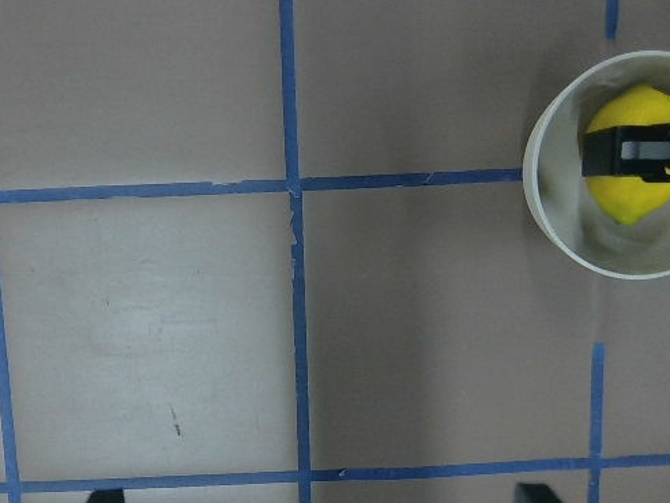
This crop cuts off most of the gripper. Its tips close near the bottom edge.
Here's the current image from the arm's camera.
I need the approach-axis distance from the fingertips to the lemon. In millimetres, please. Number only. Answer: 286
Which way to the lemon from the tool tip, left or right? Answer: right
